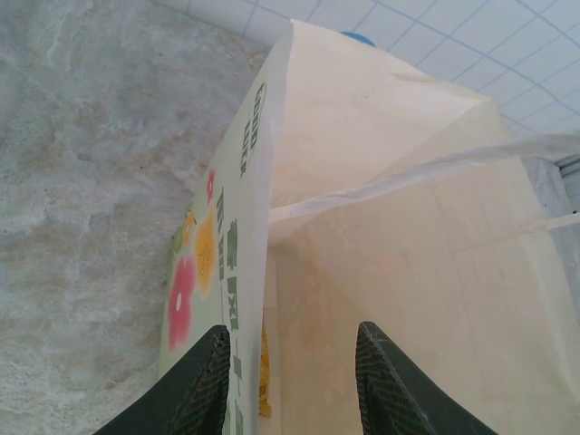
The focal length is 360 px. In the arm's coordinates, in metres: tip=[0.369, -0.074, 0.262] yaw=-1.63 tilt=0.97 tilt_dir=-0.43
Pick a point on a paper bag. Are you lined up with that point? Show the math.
Paper bag: pixel (403, 236)
Where the gripper would land, going straight down: (154, 360)
Gap right in the picture ~ 0.115 m
Gap up in the picture ~ 0.071 m
Picture right, in the arm's axes = (cos(yaw), sin(yaw)) = (cos(-1.63), sin(-1.63)) = (-0.059, -0.998)
Picture up, in the arm's axes = (-sin(yaw), cos(yaw)) = (0.998, -0.059)
Move = gap right * picture right + gap up * picture up = 0.115 * (-0.059, -0.998) + 0.071 * (0.998, -0.059) = (0.064, -0.119) m
New position = tip + move = (0.369, -0.074) + (0.064, -0.119) = (0.433, -0.193) m
Distance to move = sqrt(0.064**2 + (-0.119)**2) = 0.135 m
Lined up (within 0.02 m)? 0.135 >= 0.02, so no
